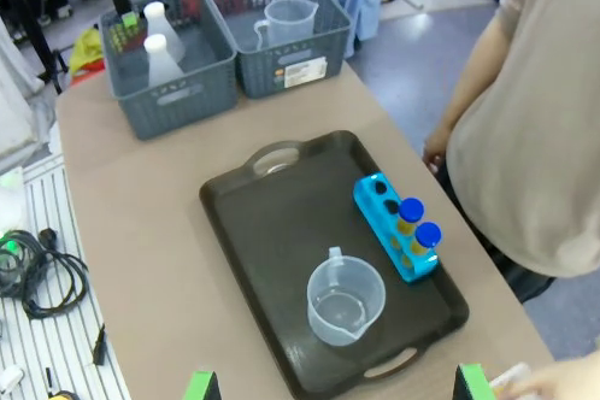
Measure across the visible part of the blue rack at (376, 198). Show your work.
True span: about 17.4 cm
Edge pixels: (364, 178), (425, 275)
Apparent span = sqrt((425 - 364)^2 + (275 - 178)^2) = 115 px
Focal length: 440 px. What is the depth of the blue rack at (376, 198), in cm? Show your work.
Depth = focal length * true span / apparent span = 440 * 17.4 / 115 = 66.6 cm
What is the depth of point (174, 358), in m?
0.593
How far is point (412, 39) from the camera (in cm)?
222.3
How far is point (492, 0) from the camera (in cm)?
252.9
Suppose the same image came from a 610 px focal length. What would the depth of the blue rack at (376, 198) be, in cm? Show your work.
Depth = focal length * true span / apparent span = 610 * 17.4 / 115 = 92.3 cm
